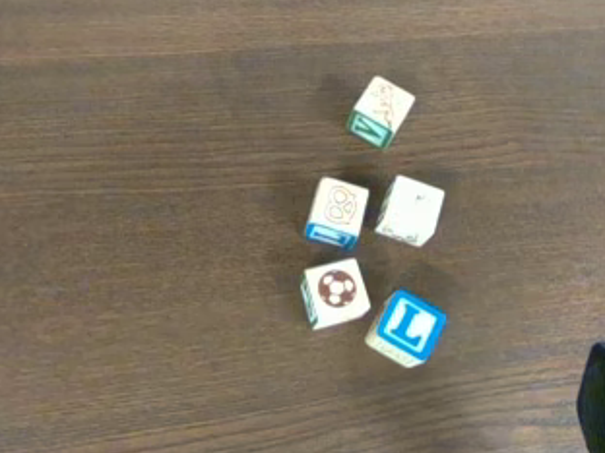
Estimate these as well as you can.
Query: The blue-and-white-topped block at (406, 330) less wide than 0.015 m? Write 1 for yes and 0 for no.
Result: 0
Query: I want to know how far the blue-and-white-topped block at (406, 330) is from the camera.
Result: That's 0.344 m.
